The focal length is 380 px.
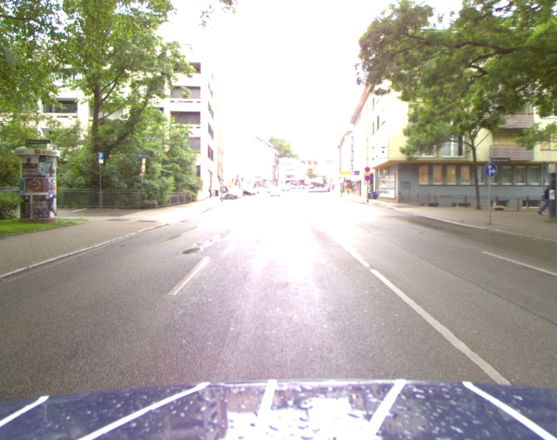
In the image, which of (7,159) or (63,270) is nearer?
(63,270)

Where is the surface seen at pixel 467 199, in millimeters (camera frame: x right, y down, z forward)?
(17236, -1989, 34996)

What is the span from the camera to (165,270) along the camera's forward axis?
788 cm

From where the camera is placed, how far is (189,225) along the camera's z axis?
17.1 meters

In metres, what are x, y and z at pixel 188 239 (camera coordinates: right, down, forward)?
(-2.94, 0.59, 12.45)

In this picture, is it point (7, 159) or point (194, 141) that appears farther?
point (194, 141)

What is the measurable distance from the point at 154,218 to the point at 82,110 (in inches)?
1009

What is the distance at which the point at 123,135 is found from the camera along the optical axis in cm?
2466

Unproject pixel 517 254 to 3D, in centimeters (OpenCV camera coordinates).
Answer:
(598, 83, 973)

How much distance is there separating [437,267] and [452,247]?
3192mm

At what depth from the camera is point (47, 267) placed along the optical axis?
26.6 ft

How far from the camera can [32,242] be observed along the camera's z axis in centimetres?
1099

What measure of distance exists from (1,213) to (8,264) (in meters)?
10.2

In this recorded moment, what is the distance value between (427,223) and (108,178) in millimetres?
19359

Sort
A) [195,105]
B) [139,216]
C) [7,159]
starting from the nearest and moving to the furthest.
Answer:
[139,216]
[7,159]
[195,105]

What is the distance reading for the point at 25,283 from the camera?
7.07 metres

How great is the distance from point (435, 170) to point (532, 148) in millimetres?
8035

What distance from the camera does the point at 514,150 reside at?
33.0 metres

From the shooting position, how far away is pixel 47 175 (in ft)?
45.6

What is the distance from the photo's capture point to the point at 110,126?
25.9 m

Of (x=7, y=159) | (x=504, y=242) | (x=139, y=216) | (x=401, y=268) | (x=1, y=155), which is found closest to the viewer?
(x=401, y=268)

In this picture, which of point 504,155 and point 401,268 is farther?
point 504,155

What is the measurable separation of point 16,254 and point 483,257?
1136 centimetres
